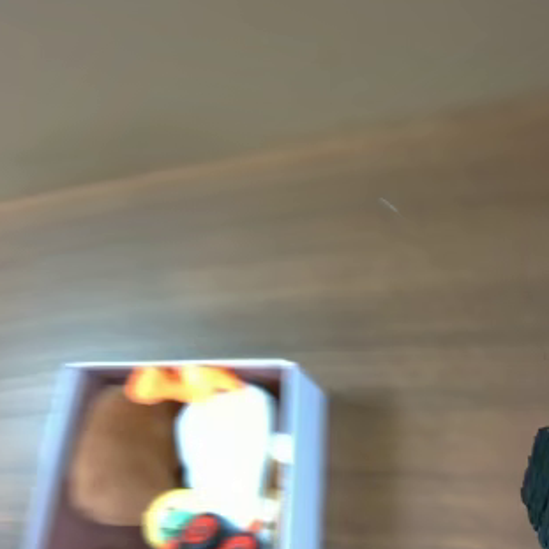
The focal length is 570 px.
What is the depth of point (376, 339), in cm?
48.1
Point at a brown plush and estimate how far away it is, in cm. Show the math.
Pixel: (124, 461)
Edge pixels: (112, 524), (142, 404)
Apparent size = √((142 - 112)² + (524 - 404)²) = 124 px
Actual size ≈ 8.8 cm
Depth = focal length · actual size / apparent size = 570 · 8.8 / 124 = 40.5 cm
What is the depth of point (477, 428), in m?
0.422
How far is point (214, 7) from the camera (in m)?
0.473
